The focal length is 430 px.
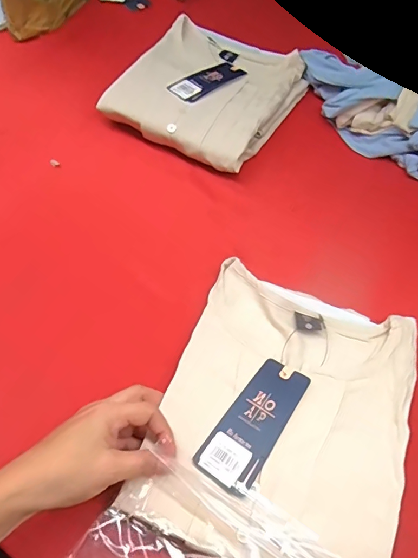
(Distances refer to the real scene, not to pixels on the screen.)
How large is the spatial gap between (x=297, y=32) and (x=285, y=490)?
854 millimetres

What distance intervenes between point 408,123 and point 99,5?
57.9 centimetres

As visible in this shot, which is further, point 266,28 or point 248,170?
point 266,28

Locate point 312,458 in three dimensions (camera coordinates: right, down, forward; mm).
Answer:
(85, 148, 352)

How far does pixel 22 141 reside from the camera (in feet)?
1.869

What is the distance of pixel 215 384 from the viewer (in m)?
0.393

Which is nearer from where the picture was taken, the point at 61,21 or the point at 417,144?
the point at 417,144

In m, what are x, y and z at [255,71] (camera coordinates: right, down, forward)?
(0.071, -0.312, 0.643)

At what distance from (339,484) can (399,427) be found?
7.5cm

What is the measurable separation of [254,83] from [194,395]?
46.5 cm

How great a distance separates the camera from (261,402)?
37.9 centimetres

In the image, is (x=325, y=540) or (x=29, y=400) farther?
(x=29, y=400)

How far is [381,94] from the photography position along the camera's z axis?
1.893ft

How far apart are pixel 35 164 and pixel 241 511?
1.535ft

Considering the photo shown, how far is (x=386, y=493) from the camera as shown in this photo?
334 millimetres

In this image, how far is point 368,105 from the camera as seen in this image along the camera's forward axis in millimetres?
587

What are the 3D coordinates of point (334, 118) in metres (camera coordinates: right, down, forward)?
(0.178, -0.227, 0.605)

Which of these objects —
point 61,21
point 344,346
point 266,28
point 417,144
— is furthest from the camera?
point 266,28

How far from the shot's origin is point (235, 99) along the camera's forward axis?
0.601 metres

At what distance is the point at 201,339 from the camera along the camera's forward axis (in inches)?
16.67

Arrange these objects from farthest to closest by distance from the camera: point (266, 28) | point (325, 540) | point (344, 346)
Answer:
point (266, 28) > point (344, 346) > point (325, 540)

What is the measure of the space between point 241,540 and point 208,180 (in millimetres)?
400

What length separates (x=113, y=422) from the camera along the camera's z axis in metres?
0.335
